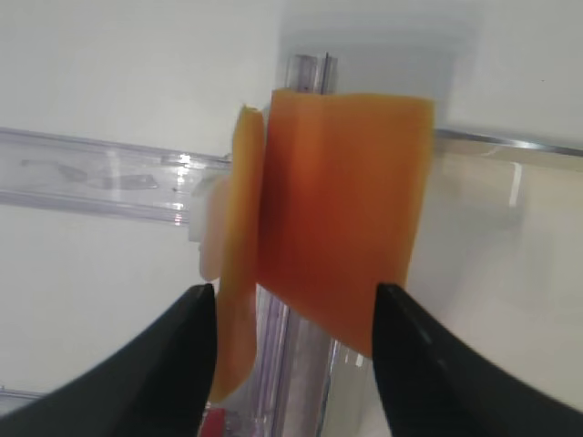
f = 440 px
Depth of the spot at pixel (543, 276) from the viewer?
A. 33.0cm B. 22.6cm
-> B
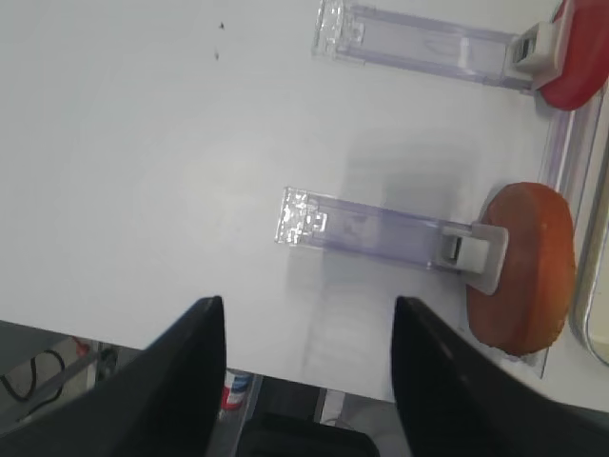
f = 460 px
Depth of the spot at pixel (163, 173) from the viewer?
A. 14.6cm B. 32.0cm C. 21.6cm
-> B
